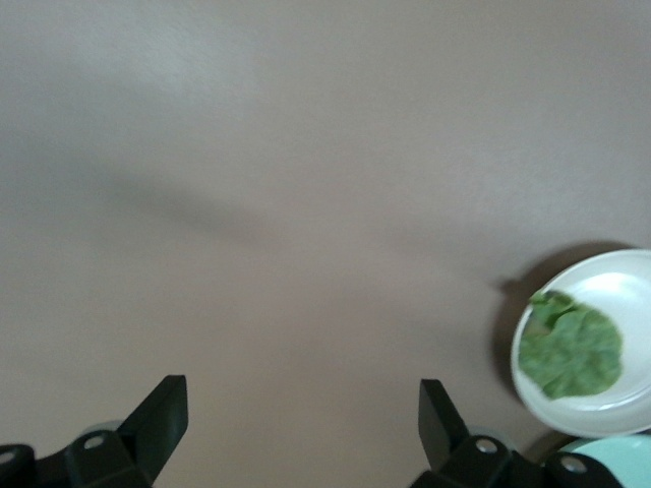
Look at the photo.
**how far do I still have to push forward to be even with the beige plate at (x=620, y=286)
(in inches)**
Moving straight along its axis, the tool tip reaches the level of the beige plate at (x=620, y=286) after 8.6 inches.

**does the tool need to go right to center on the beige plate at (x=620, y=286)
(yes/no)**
Yes

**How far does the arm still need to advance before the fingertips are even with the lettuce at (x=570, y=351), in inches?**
Along the gripper's pointing direction, the lettuce at (x=570, y=351) lies ahead of the fingertips by 8.3 inches.

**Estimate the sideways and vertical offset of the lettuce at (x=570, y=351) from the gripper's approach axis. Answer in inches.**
The in-plane displacement from the gripper axis to the lettuce at (x=570, y=351) amounts to 9.6 inches right and 2.2 inches down.

